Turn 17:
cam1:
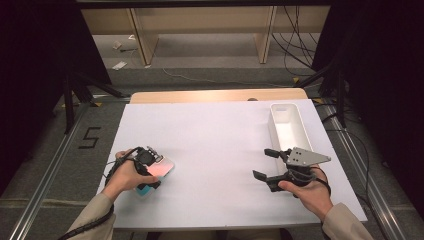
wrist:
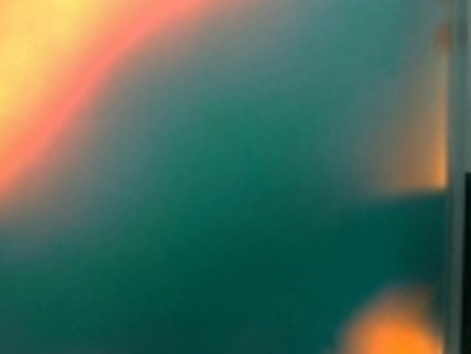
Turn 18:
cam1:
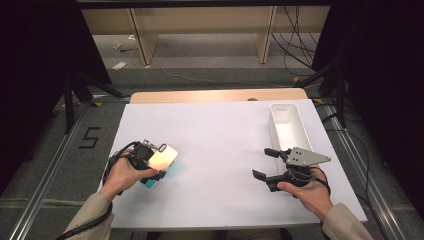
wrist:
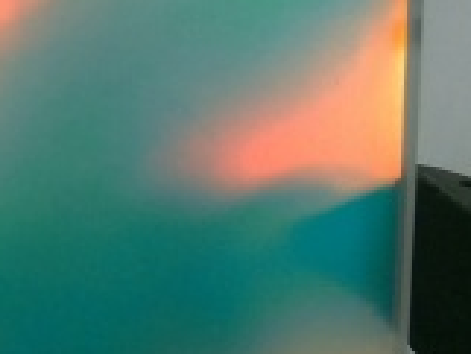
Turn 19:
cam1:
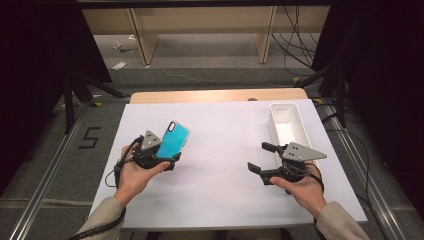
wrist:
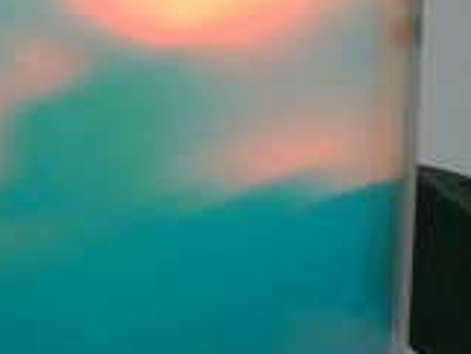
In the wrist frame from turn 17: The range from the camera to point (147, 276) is 9 cm.
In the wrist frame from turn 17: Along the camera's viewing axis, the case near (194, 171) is 10 cm out.
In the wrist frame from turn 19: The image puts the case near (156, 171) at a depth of 8 cm.
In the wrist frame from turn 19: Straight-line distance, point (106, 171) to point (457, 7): 26 cm.
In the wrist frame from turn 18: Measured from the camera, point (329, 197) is 8 cm away.
